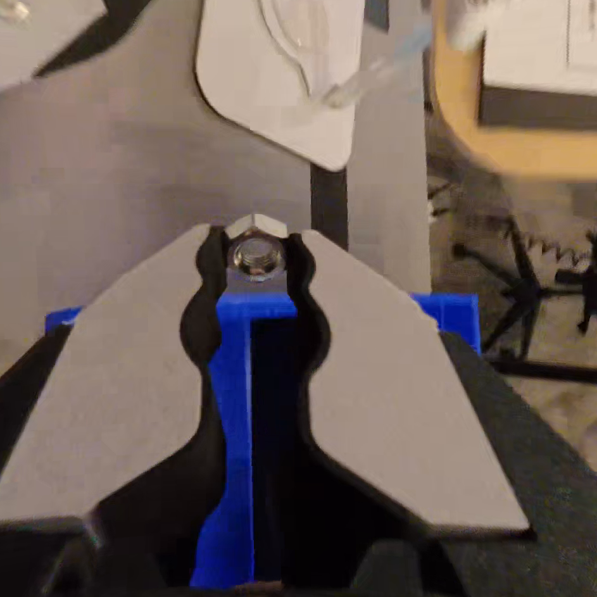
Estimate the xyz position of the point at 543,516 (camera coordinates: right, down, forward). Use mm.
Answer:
(30, 27, 68)

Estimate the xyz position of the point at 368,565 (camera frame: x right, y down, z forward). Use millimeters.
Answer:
(7, 30, 60)

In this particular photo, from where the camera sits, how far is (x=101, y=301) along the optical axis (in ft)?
0.314

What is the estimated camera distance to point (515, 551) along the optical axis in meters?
0.064

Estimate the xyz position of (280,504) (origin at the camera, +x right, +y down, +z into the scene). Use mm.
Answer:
(-15, 136, 344)

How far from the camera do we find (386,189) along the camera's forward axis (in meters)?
0.493

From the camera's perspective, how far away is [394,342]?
93mm

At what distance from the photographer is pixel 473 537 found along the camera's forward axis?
0.065 meters

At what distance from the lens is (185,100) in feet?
1.074

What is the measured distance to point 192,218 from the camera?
1.085ft

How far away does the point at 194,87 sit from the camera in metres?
0.333

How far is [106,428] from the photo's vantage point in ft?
0.236
